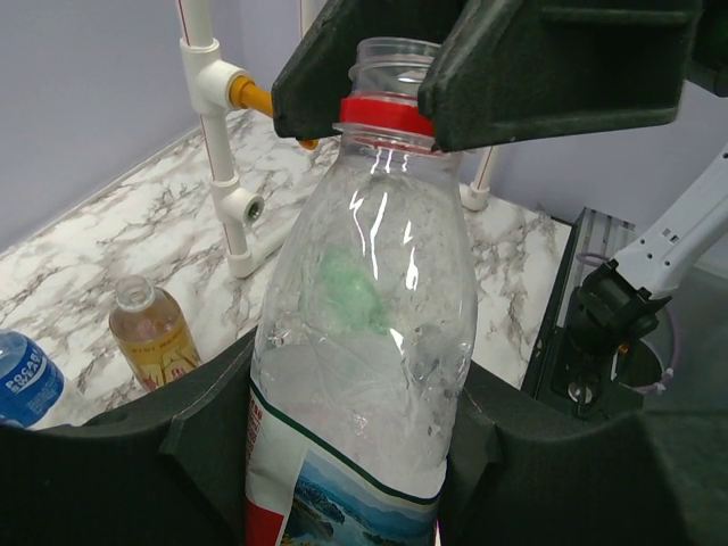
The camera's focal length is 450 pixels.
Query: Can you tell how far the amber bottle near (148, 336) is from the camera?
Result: 40.2 cm.
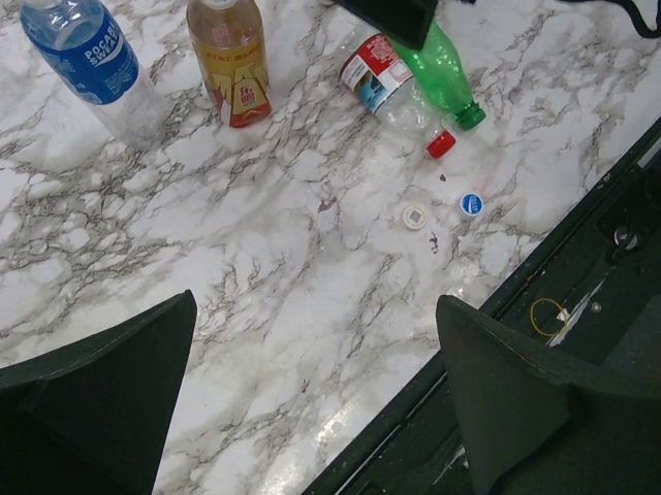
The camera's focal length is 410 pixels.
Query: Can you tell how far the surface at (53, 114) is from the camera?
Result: 45.1 cm.
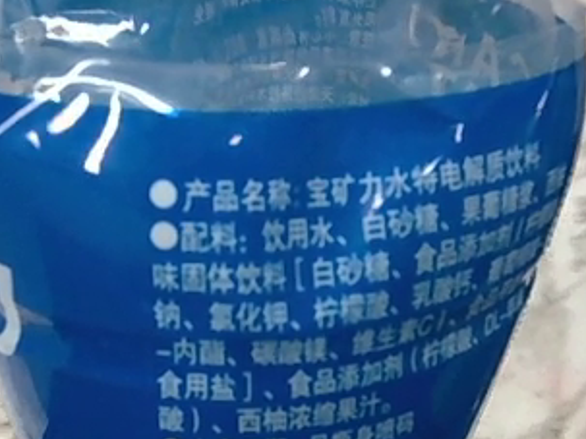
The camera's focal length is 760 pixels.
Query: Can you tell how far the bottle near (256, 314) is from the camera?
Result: 5.6 cm.
